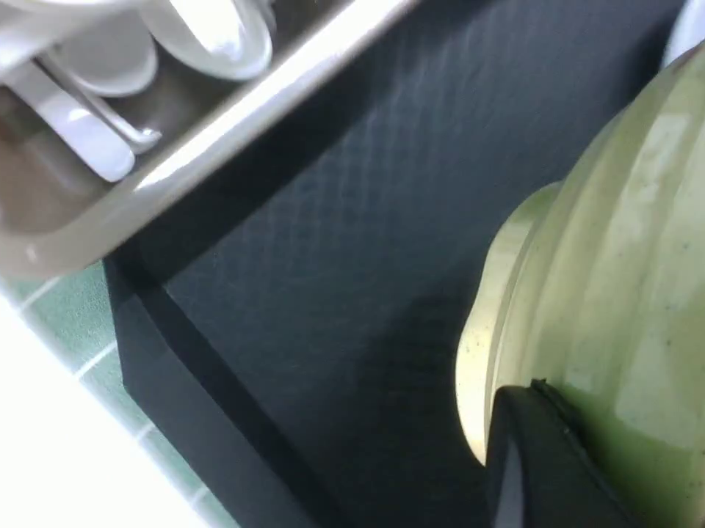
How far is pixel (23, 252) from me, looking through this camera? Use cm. Somewhere near 20.5 centimetres.
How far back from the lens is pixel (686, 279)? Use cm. Close to 9.7 centimetres.
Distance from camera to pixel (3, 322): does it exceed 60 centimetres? no
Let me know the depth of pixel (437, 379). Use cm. 33.2 centimetres.
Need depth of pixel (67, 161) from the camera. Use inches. 11.5 inches.
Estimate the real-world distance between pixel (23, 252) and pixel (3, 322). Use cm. ~9.7 centimetres
